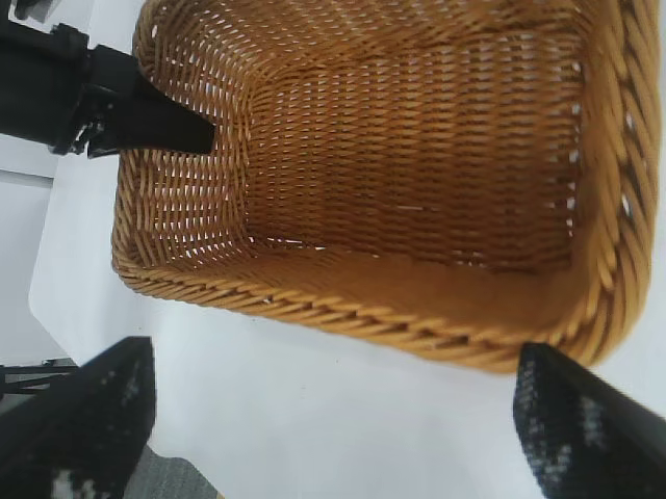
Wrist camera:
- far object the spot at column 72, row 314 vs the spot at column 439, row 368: the spot at column 72, row 314
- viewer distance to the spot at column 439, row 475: 30.1 centimetres
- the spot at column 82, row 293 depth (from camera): 59.2 centimetres
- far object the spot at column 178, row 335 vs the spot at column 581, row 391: the spot at column 178, row 335
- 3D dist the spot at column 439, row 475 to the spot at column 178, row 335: 26.8 centimetres
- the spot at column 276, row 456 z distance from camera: 38.7 centimetres
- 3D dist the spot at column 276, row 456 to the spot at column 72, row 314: 33.9 centimetres
